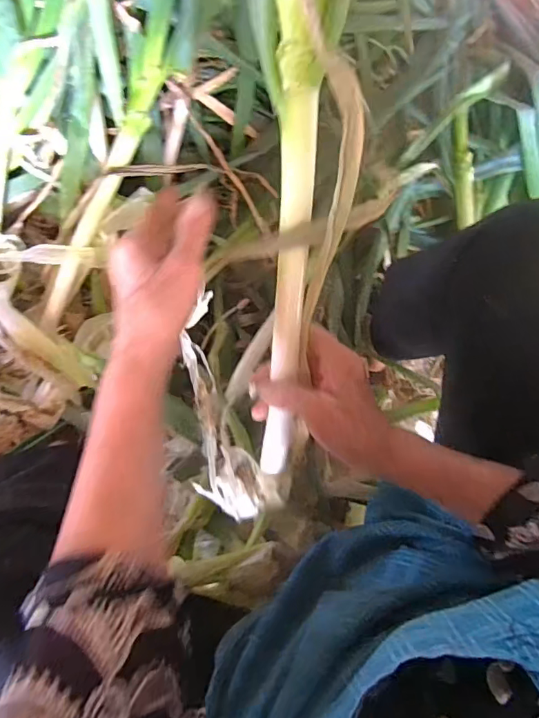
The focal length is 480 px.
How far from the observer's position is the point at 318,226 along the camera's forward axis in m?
0.36

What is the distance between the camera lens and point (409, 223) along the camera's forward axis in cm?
79.7

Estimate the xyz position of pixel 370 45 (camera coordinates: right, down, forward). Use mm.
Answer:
(181, -558, 792)

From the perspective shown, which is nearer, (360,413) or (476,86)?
(360,413)

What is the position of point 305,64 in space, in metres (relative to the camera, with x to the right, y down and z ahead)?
(0.026, -0.209, 0.317)

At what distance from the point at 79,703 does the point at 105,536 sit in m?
0.07

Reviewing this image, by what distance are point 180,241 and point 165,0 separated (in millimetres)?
470

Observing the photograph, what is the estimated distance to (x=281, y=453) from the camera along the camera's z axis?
1.369 ft

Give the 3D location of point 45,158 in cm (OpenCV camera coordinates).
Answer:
(-29.1, -26.3, 59.7)

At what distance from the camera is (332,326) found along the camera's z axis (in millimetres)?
661

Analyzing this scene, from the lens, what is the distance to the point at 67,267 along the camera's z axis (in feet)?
2.00

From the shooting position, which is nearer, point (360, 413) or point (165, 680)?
point (165, 680)

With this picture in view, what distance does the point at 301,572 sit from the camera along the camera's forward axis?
1.376 ft

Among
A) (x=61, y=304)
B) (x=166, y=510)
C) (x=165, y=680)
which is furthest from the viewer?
(x=61, y=304)

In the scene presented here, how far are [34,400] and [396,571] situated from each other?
43.9cm

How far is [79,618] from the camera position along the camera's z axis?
26.6 cm

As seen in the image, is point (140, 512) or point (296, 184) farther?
point (296, 184)

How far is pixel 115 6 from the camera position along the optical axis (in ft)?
1.79

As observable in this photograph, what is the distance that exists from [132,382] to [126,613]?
0.12 meters

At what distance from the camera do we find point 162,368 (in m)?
0.31

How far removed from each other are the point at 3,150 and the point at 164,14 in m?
0.27

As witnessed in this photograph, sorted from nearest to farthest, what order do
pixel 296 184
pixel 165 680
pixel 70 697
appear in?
pixel 70 697 → pixel 165 680 → pixel 296 184

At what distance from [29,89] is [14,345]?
1.037 feet
